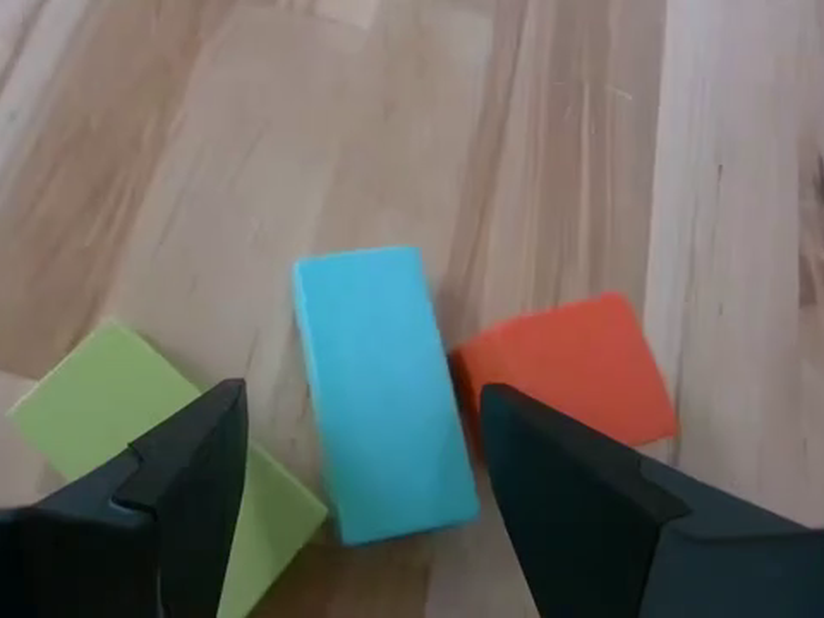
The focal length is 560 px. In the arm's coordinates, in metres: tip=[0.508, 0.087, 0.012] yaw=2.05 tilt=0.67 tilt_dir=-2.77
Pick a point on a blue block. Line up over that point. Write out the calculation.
Blue block: at (381, 387)
Spot straight below the gripper: (376, 415)
Gap right in the picture ≈ 0.002 m
Gap up in the picture ≈ 0.006 m
Picture right, in the arm's axes = (cos(yaw), sin(yaw)) = (cos(2.05), sin(2.05)) = (-0.461, 0.887)
Picture up, in the arm's axes = (-sin(yaw), cos(yaw)) = (-0.887, -0.461)
Move = gap right * picture right + gap up * picture up = 0.002 * (-0.461, 0.887) + 0.006 * (-0.887, -0.461) = (-0.006, -0.001) m
New position = tip + move = (0.508, 0.087) + (-0.006, -0.001) = (0.502, 0.086) m
Distance to move = sqrt((-0.006)^2 + (-0.001)^2) = 0.006 m
Lined up to begin with (within 0.02 m)? 0.006 < 0.02, so yes
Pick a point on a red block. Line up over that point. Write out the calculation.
Red block: at (567, 371)
Spot straight below the gripper: (376, 415)
Gap right in the picture ≈ 0.036 m
Gap up in the picture ≈ 0.007 m
Picture right, in the arm's axes = (cos(yaw), sin(yaw)) = (cos(2.05), sin(2.05)) = (-0.461, 0.887)
Picture up, in the arm's axes = (-sin(yaw), cos(yaw)) = (-0.887, -0.461)
Move = gap right * picture right + gap up * picture up = 0.036 * (-0.461, 0.887) + 0.007 * (-0.887, -0.461) = (-0.023, 0.029) m
New position = tip + move = (0.508, 0.087) + (-0.023, 0.029) = (0.485, 0.116) m
Distance to move = sqrt((-0.023)^2 + 0.029^2) = 0.037 m
Lined up to begin with (within 0.02 m)? 0.037 >= 0.02, so no
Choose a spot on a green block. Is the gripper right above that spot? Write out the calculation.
Green block: at (112, 399)
Spot straight below the gripper: (376, 415)
Gap right in the picture ≈ -0.054 m
Gap up in the picture ≈ 0.003 m
Picture right, in the arm's axes = (cos(yaw), sin(yaw)) = (cos(2.05), sin(2.05)) = (-0.461, 0.887)
Picture up, in the arm's axes = (-sin(yaw), cos(yaw)) = (-0.887, -0.461)
Move = gap right * picture right + gap up * picture up = -0.054 * (-0.461, 0.887) + 0.003 * (-0.887, -0.461) = (0.022, -0.049) m
New position = tip + move = (0.508, 0.087) + (0.022, -0.049) = (0.530, 0.038) m
Distance to move = sqrt(0.022^2 + (-0.049)^2) = 0.054 m
Lined up (within 0.02 m)? 0.054 >= 0.02, so no
